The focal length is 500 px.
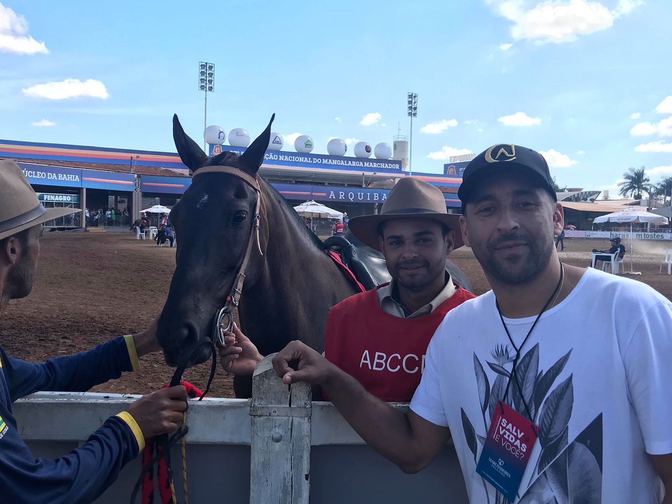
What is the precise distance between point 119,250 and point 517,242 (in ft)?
69.3

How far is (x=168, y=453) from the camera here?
60.6 inches

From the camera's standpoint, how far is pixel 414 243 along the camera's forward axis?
6.61 ft

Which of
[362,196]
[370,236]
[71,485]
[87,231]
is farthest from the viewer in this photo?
[362,196]

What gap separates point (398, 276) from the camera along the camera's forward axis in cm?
198

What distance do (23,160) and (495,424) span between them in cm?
4303

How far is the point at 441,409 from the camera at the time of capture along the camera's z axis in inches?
61.4

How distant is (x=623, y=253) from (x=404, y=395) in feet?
61.6

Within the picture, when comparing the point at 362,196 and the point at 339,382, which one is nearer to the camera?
the point at 339,382

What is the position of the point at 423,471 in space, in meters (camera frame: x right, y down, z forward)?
(0.29, 0.73, 1.67)

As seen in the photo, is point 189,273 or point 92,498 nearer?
point 92,498

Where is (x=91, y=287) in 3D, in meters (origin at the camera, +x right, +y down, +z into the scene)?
(-5.57, 0.80, 11.43)

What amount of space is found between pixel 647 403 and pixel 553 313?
30cm

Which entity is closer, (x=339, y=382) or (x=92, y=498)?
(x=92, y=498)

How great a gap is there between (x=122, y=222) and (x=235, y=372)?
38748 millimetres

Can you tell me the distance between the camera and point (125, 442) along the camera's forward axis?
1395 mm

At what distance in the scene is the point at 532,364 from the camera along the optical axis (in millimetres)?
1374

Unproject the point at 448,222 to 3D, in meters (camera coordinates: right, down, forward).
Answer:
(0.49, -0.13, 2.15)

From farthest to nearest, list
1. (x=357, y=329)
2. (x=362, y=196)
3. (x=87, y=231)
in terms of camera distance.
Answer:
1. (x=362, y=196)
2. (x=87, y=231)
3. (x=357, y=329)

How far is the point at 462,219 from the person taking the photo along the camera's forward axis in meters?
1.75

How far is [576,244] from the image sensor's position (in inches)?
1398

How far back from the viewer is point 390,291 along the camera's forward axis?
78.7 inches

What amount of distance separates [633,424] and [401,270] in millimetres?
939
